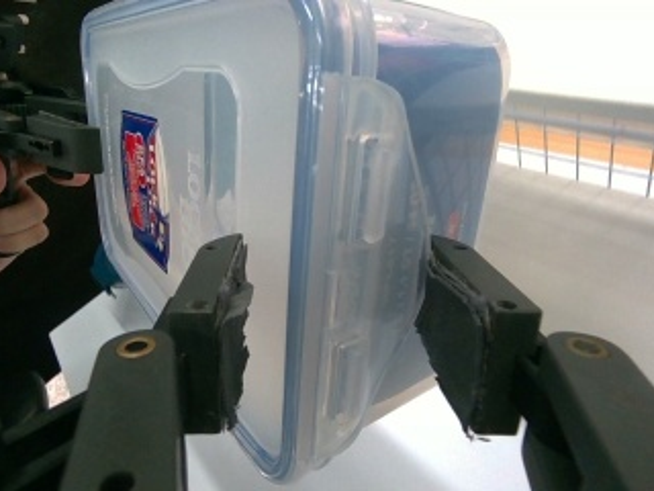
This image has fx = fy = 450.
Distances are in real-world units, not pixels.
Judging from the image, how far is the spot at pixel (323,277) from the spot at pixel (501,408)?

My estimate is 0.040 m.

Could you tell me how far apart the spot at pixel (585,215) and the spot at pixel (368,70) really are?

About 0.342 m apart.

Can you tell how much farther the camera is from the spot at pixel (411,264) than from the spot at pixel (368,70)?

Approximately 0.026 m.

